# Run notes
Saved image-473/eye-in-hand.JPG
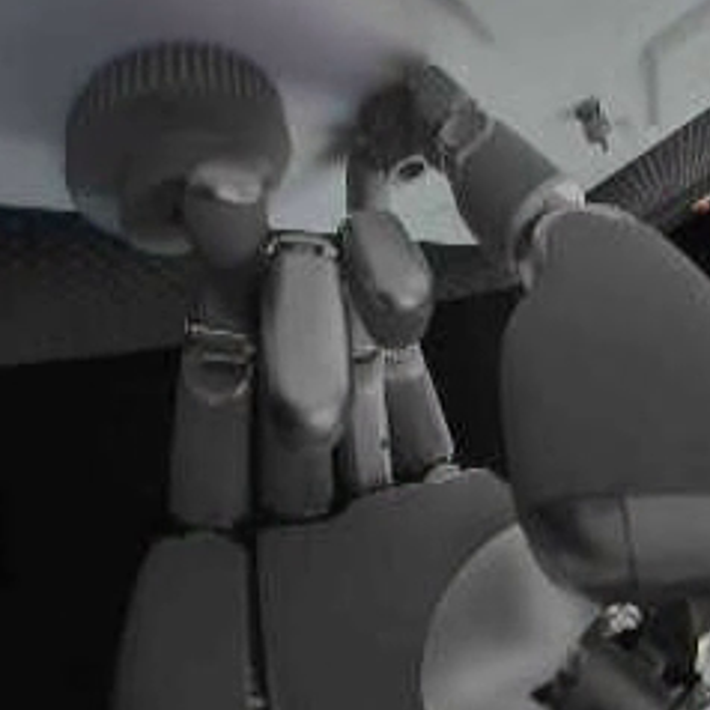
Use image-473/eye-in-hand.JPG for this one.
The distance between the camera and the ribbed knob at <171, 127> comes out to 8.1 centimeters.
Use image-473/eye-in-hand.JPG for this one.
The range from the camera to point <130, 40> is 6.9 centimeters.
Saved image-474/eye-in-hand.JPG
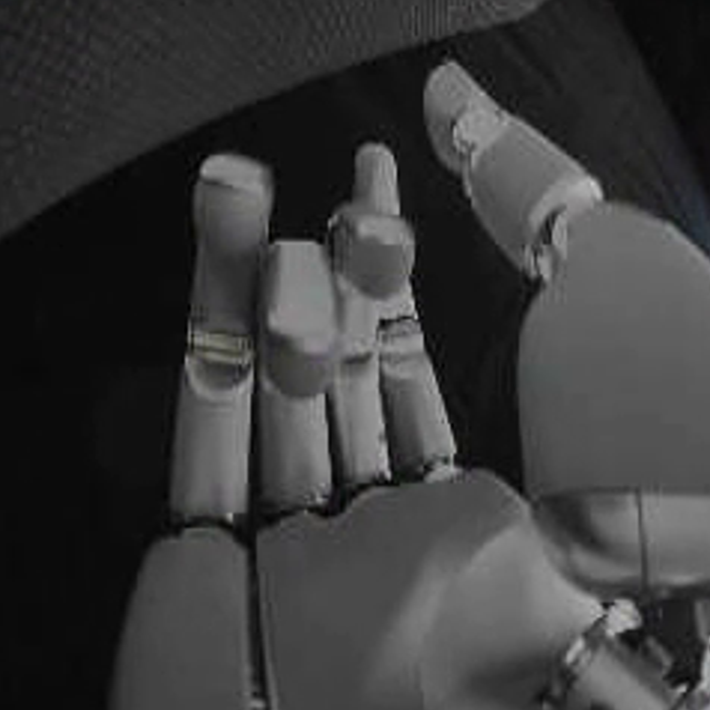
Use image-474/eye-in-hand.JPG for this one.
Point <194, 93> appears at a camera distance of 23.7 centimeters.
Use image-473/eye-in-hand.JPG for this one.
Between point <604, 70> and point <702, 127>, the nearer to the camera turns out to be point <604, 70>.
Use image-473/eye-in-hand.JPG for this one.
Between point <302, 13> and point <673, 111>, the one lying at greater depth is point <673, 111>.
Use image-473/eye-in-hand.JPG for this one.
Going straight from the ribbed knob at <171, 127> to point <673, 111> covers 25.5 centimeters.
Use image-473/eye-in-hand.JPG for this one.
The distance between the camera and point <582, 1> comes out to 7.7 centimeters.
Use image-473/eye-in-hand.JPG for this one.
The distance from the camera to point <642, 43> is 11.5 centimeters.
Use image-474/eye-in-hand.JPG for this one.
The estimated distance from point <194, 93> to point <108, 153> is 6.4 centimeters.
